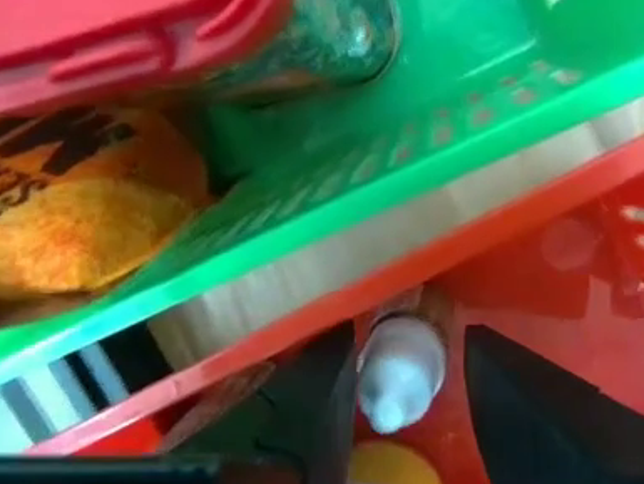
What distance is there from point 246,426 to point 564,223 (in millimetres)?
92

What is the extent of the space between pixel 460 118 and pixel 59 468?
0.08m

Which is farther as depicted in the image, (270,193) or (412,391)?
(270,193)

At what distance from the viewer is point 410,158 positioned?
0.08m

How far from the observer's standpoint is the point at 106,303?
0.317ft

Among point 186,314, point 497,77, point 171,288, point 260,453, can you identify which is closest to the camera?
point 260,453

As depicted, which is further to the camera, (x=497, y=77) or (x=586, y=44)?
(x=497, y=77)

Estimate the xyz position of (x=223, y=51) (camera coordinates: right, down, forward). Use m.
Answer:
(-0.010, -0.020, 0.057)

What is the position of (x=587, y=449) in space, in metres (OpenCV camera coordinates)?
(0.030, 0.023, 0.058)

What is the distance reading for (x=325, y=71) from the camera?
88 millimetres

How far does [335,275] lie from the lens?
0.14 m

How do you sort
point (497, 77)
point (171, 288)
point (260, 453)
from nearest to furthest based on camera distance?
point (260, 453) → point (171, 288) → point (497, 77)

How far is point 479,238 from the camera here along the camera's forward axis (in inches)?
3.00

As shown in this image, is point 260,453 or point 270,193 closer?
point 260,453

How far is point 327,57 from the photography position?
81 mm

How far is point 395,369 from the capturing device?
0.10m

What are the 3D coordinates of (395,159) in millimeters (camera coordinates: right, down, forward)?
(12, -13, 88)

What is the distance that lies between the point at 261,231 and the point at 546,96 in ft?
0.15

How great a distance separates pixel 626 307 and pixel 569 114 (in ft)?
0.25

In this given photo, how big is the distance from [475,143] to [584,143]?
6.2cm

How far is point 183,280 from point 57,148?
3.4cm

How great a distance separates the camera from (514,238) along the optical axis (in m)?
0.13

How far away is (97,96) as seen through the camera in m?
0.06
